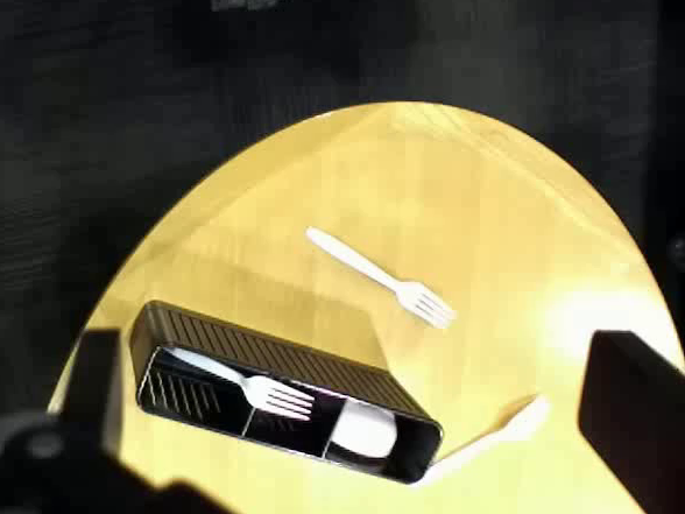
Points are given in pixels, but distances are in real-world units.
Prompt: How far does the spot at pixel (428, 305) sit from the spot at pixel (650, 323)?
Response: around 231 millimeters

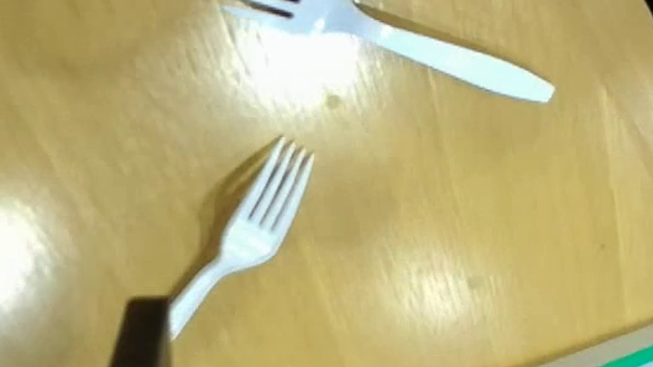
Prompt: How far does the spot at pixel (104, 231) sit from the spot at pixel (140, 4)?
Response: around 91 millimeters

